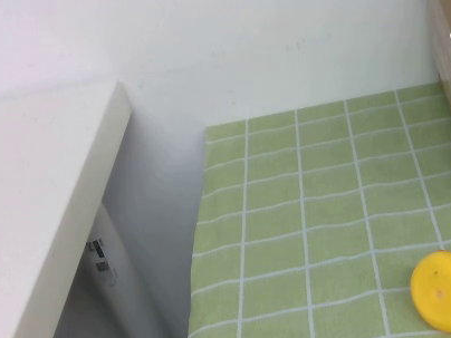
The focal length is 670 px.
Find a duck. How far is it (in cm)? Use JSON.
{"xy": [449, 292], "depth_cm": 40.9}
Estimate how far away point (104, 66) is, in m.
0.662
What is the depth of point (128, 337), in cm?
75.4
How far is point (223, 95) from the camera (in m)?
0.684
